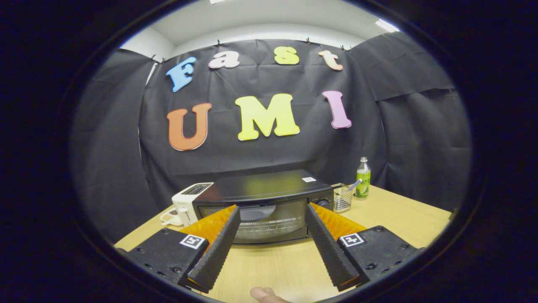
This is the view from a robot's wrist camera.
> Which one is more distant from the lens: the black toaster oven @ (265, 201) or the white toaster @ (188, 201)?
The white toaster, it's more distant.
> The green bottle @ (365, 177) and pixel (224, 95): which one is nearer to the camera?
The green bottle @ (365, 177) is the nearer one.
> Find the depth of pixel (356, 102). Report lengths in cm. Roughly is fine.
Depth: 79 cm.
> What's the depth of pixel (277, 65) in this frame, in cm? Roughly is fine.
Depth: 79 cm.
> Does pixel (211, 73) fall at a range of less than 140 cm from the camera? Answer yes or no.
yes
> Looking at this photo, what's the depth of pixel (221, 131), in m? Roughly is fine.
I'd estimate 0.73 m.
